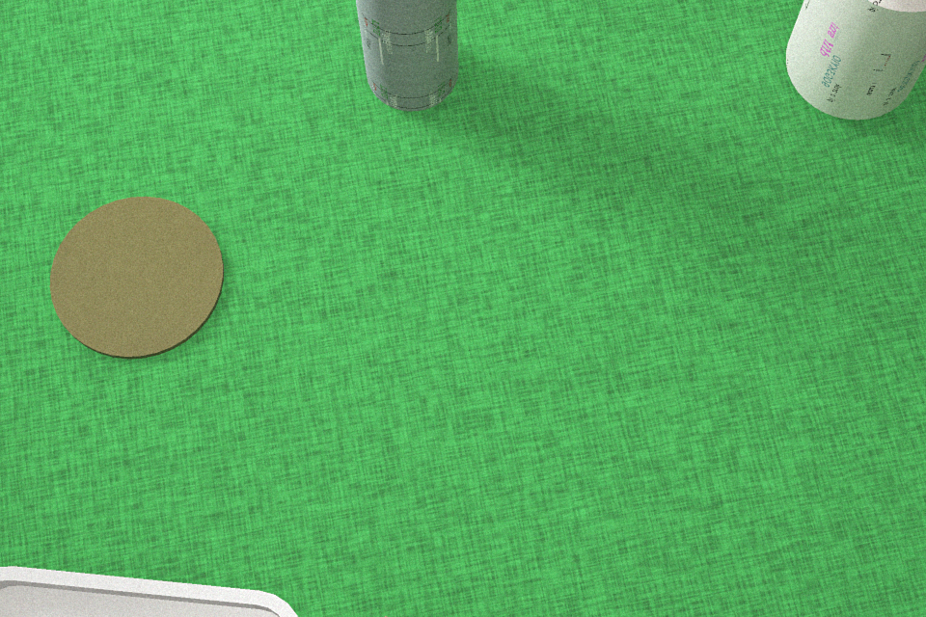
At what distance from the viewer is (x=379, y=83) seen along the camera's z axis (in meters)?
0.813

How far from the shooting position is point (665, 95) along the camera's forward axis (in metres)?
0.837

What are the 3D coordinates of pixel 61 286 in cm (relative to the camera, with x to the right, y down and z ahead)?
(-21.9, -1.2, 79.4)

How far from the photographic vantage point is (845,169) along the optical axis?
81.9cm

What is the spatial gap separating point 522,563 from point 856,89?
1.030 ft

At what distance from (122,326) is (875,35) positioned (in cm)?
42.3

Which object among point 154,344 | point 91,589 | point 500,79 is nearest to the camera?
point 91,589

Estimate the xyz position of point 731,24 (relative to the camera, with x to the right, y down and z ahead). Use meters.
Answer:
(0.157, -0.166, 0.853)

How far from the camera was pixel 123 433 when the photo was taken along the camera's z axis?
0.769 metres

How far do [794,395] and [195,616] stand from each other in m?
0.331

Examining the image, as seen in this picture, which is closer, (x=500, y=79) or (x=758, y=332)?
(x=758, y=332)

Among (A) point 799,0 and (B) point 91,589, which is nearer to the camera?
(B) point 91,589

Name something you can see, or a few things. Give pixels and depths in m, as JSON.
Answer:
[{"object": "coaster", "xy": [137, 278], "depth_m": 0.796}]

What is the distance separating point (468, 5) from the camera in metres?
0.859

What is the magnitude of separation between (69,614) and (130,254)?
0.196 meters

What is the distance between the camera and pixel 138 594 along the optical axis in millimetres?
726

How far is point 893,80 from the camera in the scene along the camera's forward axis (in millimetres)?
784

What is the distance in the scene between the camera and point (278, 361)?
0.782m
